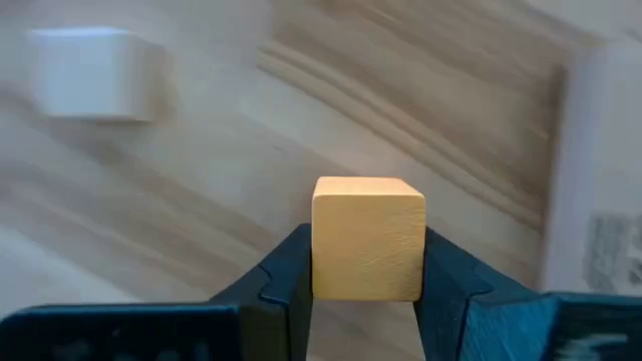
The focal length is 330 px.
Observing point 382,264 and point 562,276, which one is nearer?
point 382,264

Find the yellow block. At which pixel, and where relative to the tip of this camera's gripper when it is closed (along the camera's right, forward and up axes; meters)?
(366, 239), offset (0.000, -0.026, 0.004)

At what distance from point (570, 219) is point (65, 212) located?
0.192 metres

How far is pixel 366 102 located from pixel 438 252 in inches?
2.35

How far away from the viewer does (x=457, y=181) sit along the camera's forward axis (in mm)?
117

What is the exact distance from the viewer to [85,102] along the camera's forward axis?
0.113m

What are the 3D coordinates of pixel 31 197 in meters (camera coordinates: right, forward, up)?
(-0.124, 0.135, -0.006)

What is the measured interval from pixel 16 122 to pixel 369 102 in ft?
0.471

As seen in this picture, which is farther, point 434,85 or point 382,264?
point 434,85

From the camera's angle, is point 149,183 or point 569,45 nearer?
point 569,45

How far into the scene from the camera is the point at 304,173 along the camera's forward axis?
123 millimetres

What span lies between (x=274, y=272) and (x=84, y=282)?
0.116 metres

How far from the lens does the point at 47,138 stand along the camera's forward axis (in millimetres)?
132

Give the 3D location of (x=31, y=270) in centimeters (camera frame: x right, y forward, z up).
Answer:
(-12.8, 13.9, -3.8)

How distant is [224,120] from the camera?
0.405ft

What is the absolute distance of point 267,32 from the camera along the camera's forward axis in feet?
0.388

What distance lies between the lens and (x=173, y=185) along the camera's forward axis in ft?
0.421

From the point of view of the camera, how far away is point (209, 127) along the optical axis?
0.124m
